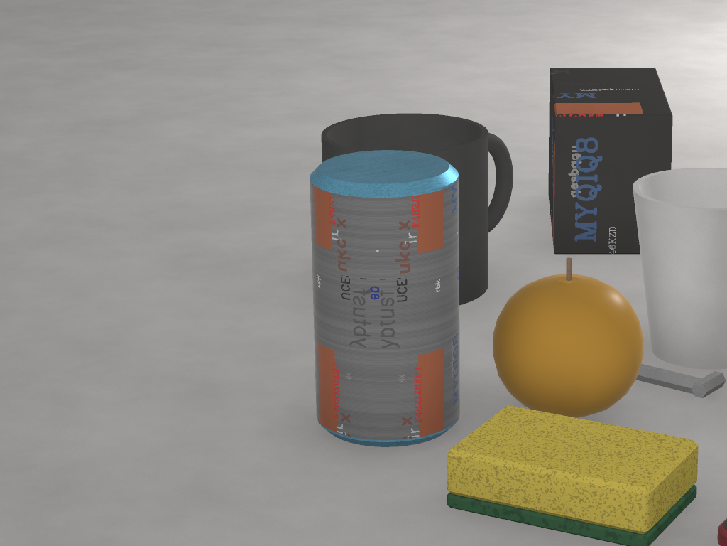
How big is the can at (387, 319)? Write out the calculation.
Real span ≈ 13.4 cm
Endpoints: (383, 150), (391, 446)
Span in the image = √((391 − 383)² + (446 − 150)²) = 296 px
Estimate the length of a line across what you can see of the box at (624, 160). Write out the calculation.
Real span ≈ 7.1 cm
Endpoints: (549, 160), (671, 161)
Span in the image = √((671 − 549)² + (161 − 160)²) = 122 px
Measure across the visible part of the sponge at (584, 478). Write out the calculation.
Real span ≈ 10.4 cm
Endpoints: (446, 453), (693, 499)
Span in the image = √((693 − 446)² + (499 − 453)²) = 251 px
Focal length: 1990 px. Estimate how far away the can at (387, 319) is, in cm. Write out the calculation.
Depth = focal length × real span ÷ span in the image = 1990 × 13.4 ÷ 296 = 90.1 cm
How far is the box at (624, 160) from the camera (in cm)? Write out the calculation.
Depth = focal length × real span ÷ span in the image = 1990 × 7.1 ÷ 122 = 115.8 cm
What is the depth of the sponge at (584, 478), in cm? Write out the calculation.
Depth = focal length × real span ÷ span in the image = 1990 × 10.4 ÷ 251 = 82.5 cm
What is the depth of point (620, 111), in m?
1.138
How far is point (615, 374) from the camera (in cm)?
89.4
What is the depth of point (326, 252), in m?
0.874
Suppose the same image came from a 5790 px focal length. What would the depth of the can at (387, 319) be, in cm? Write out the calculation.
Depth = focal length × real span ÷ span in the image = 5790 × 13.4 ÷ 296 = 262.1 cm
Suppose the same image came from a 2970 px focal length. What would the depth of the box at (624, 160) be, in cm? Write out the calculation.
Depth = focal length × real span ÷ span in the image = 2970 × 7.1 ÷ 122 = 172.8 cm
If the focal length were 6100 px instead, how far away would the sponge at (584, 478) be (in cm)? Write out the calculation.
Depth = focal length × real span ÷ span in the image = 6100 × 10.4 ÷ 251 = 252.7 cm
